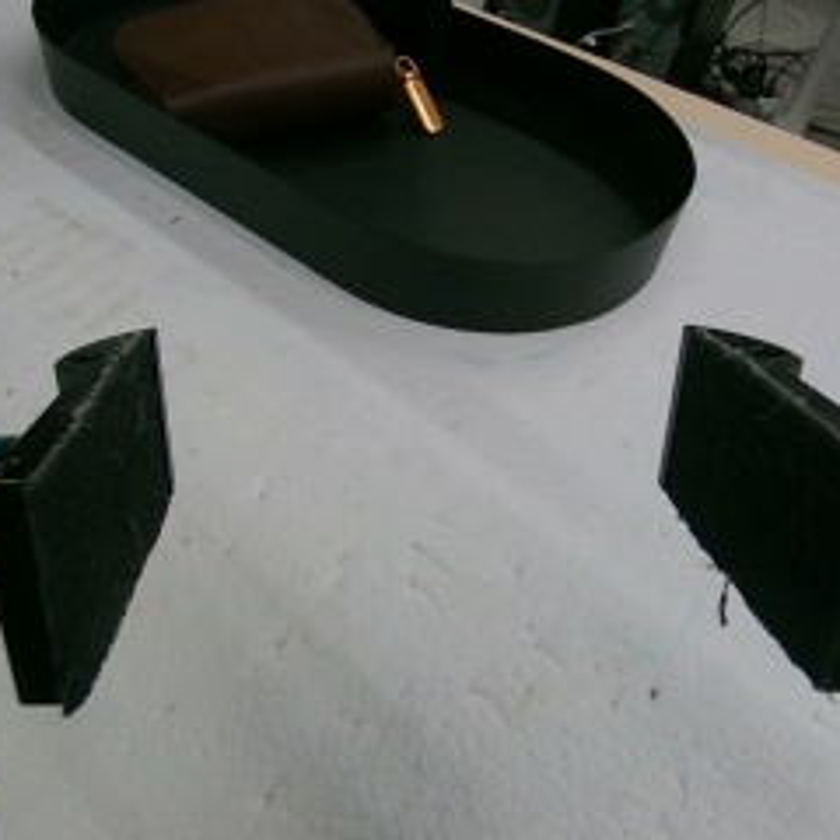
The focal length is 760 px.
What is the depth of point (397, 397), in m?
0.23
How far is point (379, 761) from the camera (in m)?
0.16
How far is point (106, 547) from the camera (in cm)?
8.9
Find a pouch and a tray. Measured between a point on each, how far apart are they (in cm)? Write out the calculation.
Pouch: pixel (253, 57), depth ≈ 29.6 cm
Tray: pixel (526, 218), depth ≈ 29.3 cm
Gap across the image ≈ 12.4 cm
Depth gap = 29.6 - 29.3 = 0.3 cm
Total distance = √(gap across the image² + depth gap²) = √(12.4² + 0.3²) = 12.4 cm
